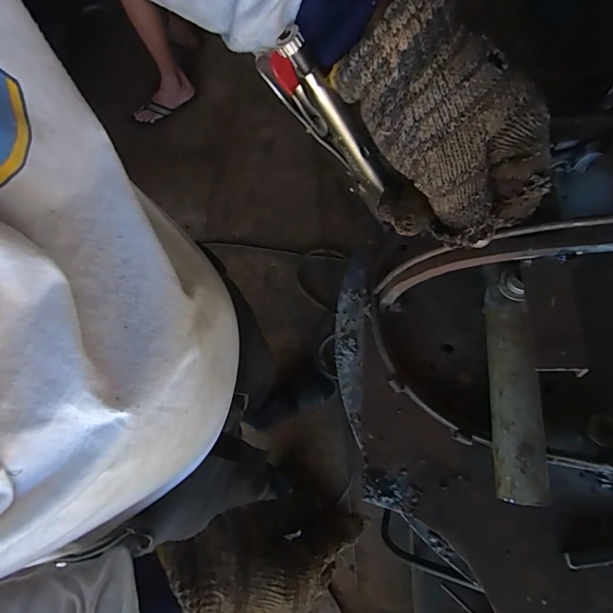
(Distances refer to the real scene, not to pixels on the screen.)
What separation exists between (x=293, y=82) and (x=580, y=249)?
0.657 ft

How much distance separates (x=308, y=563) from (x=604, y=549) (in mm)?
211

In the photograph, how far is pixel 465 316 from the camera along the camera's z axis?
1.172ft

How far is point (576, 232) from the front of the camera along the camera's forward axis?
24.3 centimetres

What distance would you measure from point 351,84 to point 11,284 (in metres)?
0.191

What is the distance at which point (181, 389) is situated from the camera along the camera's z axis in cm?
26.2

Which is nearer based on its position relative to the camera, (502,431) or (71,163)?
(71,163)

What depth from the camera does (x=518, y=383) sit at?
0.291 metres

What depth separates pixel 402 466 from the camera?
0.329 meters

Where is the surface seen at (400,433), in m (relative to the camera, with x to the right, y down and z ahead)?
(0.075, 0.101, 0.338)

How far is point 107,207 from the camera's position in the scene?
0.230 m

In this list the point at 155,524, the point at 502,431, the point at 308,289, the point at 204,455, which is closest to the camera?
the point at 502,431

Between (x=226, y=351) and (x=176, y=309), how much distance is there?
0.276 ft

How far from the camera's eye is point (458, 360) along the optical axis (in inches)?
13.72

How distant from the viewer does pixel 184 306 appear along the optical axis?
0.250 m

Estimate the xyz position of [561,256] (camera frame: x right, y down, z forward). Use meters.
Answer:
(0.154, -0.030, 0.256)

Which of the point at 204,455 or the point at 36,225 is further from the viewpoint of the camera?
the point at 204,455

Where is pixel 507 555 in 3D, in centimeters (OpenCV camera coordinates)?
(14.4, 17.9, 30.4)

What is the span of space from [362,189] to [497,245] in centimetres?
12.1

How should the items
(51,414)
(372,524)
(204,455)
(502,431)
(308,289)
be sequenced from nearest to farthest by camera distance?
(51,414)
(502,431)
(204,455)
(372,524)
(308,289)

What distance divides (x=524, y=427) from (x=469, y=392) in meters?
0.057

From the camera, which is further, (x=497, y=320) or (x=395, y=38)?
(x=497, y=320)

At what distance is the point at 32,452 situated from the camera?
20.9cm
